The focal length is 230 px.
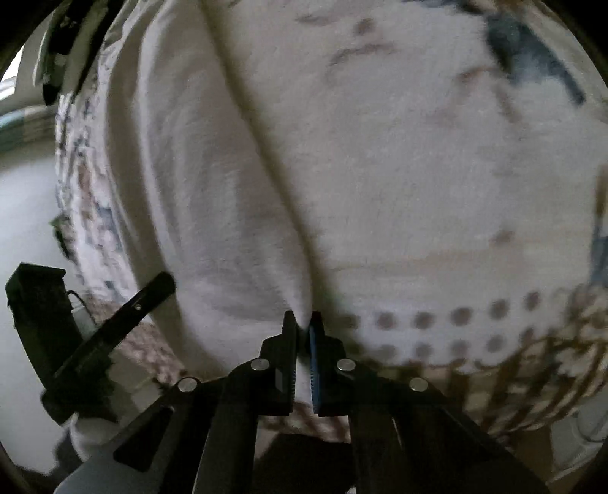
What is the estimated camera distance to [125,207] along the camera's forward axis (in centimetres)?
13.6

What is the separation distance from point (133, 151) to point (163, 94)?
5.4cm

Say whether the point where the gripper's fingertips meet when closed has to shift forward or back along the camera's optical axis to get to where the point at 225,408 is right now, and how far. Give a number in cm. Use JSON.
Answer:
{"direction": "back", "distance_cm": 7.8}

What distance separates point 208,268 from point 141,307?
6.5 cm

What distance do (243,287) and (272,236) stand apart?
37 mm

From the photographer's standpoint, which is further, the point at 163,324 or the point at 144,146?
the point at 163,324

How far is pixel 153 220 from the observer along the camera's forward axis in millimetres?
140

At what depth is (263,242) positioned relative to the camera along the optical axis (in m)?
0.112

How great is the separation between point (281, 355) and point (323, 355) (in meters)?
0.016

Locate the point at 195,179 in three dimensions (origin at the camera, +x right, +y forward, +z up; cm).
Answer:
(-5.5, 11.0, 4.0)

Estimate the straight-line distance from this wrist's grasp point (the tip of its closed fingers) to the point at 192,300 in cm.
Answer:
8.3

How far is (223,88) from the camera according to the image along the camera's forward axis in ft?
0.307

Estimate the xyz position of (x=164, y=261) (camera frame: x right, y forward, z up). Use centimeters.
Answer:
(-10.0, 15.1, -0.4)

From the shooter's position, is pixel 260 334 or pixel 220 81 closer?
pixel 220 81

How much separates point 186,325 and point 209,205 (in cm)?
11.1

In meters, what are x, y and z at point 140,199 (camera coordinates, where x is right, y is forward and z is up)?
(-0.116, 0.136, 0.040)

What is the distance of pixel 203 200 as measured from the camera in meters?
0.114

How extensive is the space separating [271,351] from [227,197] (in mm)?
74

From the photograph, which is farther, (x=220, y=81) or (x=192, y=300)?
(x=192, y=300)

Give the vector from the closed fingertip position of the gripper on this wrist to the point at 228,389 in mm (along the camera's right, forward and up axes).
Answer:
(-23, -71, -3)

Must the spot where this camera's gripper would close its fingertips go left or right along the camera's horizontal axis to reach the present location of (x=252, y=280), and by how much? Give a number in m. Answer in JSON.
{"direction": "left", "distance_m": 0.027}

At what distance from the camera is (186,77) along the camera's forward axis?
0.289ft

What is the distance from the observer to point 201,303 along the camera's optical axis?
151 mm

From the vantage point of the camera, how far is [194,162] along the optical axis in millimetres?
106

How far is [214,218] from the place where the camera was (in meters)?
0.115
